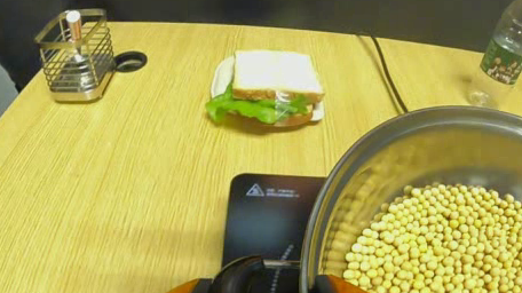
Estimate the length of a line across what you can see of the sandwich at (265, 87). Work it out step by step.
Physical size: about 11.3 cm
Endpoints: (227, 85), (322, 91)
Size in pixels = sqrt((322 - 227)^2 + (91 - 85)^2) = 95 px
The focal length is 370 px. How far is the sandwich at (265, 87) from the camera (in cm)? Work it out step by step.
Distance = focal length * physical size / size in pixels = 370 * 11.3 / 95 = 44.0 cm
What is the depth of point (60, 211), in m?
0.320
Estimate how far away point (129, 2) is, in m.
0.649
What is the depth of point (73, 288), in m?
0.256
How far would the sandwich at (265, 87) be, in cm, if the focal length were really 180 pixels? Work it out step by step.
Distance = focal length * physical size / size in pixels = 180 * 11.3 / 95 = 21.4 cm
